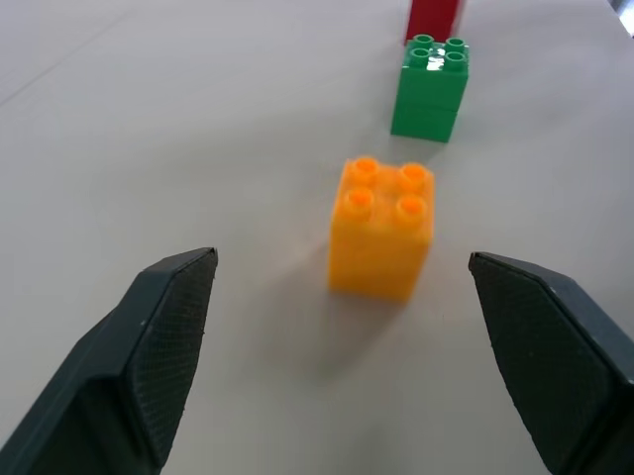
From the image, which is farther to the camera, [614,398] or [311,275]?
[311,275]

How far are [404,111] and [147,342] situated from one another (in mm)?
196

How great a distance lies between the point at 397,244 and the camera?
13.3 cm

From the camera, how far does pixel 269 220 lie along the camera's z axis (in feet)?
0.60

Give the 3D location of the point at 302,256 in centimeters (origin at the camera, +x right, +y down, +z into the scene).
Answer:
(-0.6, 0.8, 16.7)

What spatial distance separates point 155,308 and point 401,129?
19.4cm

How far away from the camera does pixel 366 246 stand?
5.38 inches

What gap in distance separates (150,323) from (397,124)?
0.20 metres

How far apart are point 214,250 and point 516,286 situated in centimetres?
7.3

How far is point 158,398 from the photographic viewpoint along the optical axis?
0.07 meters

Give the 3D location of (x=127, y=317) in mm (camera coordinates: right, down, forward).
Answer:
(-31, 13, 64)

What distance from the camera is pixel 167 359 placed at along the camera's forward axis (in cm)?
6.9

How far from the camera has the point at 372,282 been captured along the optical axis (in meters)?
0.15

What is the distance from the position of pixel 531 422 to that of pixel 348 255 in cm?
8.0

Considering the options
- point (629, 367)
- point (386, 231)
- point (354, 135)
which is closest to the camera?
point (629, 367)

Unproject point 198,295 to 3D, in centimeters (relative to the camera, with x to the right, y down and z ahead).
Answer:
(-2.6, 1.3, 8.7)

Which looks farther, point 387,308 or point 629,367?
point 387,308

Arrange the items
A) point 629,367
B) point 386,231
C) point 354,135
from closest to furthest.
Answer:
1. point 629,367
2. point 386,231
3. point 354,135

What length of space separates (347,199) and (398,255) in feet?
0.09

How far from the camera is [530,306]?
0.247ft

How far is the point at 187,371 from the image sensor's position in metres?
0.08

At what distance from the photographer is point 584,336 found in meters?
0.06

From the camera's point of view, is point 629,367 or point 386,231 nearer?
point 629,367
